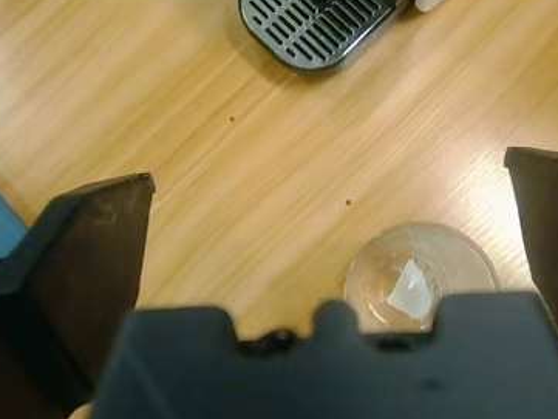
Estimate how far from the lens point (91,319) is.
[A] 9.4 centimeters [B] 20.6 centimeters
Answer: A
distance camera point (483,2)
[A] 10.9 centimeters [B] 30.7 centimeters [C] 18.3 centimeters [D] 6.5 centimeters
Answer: B
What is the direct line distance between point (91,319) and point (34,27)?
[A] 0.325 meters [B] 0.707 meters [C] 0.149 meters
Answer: A
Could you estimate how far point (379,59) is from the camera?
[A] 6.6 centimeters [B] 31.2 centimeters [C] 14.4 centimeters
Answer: B
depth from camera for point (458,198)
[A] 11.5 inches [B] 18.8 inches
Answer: A
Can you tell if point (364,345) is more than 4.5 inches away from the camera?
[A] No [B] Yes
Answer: A
